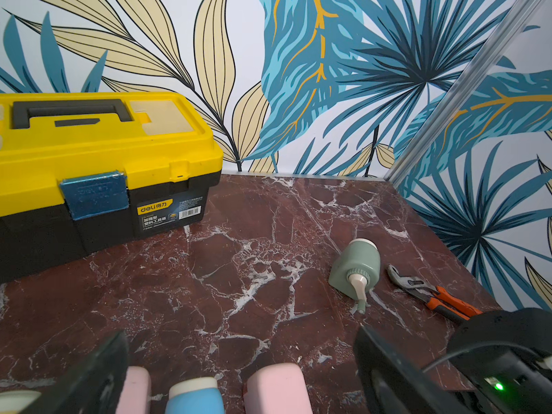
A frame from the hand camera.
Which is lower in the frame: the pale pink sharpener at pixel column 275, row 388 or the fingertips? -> In the frame, the pale pink sharpener at pixel column 275, row 388 appears lower than the fingertips.
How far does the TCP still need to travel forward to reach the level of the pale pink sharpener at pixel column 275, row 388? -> That'd be 0.071 m.
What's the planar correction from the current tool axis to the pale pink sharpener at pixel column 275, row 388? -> Adjust 0.035 m to the right and 0.179 m down.
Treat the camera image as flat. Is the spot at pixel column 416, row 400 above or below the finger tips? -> The spot at pixel column 416, row 400 appears below the finger tips in the camera image.
